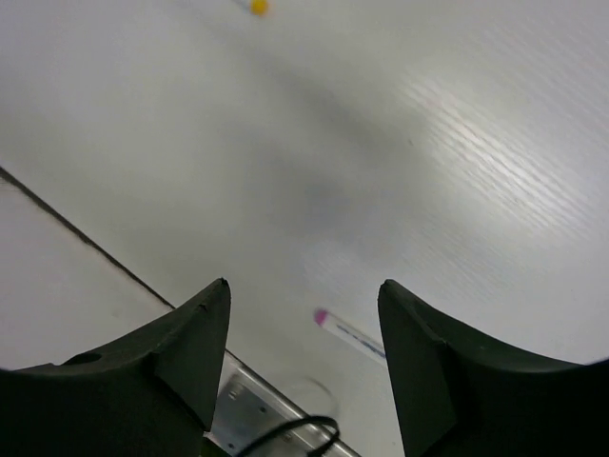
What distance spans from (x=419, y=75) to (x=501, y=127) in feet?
0.205

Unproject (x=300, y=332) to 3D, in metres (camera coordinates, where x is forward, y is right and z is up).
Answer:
(0.314, -0.009, -0.083)

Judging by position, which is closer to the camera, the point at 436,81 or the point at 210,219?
the point at 436,81

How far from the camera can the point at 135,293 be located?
34.4cm

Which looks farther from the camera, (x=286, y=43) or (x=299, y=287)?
(x=299, y=287)

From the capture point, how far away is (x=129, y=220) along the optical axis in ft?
1.069

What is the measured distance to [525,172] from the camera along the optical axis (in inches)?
9.51

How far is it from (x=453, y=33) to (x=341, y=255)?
0.166 m

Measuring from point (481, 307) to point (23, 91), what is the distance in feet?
1.358

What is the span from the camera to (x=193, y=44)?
0.271 m

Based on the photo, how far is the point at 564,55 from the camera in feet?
0.722

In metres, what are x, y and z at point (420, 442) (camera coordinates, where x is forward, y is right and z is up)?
(0.097, 0.028, -0.055)

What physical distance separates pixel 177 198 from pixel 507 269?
0.258 meters

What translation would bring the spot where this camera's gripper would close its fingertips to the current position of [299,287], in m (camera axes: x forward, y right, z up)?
(0.154, -0.007, -0.022)

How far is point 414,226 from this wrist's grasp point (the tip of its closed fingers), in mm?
144

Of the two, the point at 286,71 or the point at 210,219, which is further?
the point at 210,219

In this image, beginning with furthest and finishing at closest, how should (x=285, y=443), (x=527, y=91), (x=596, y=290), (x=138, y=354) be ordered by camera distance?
1. (x=285, y=443)
2. (x=596, y=290)
3. (x=527, y=91)
4. (x=138, y=354)

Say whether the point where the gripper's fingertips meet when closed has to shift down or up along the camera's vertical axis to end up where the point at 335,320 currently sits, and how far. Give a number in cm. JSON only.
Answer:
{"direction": "down", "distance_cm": 4.9}

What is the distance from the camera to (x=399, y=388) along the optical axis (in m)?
0.118

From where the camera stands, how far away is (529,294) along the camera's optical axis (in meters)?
0.262

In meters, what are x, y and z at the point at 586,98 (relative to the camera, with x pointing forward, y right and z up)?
(0.223, 0.166, 0.081)

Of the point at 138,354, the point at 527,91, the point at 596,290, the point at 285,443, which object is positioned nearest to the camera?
the point at 138,354

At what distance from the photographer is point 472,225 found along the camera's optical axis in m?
0.258

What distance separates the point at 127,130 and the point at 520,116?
11.43 inches

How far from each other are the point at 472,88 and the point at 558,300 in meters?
0.157

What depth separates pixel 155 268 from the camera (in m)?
0.333

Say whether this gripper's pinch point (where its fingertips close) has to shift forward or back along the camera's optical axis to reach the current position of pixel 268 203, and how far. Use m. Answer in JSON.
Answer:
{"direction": "forward", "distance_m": 0.141}
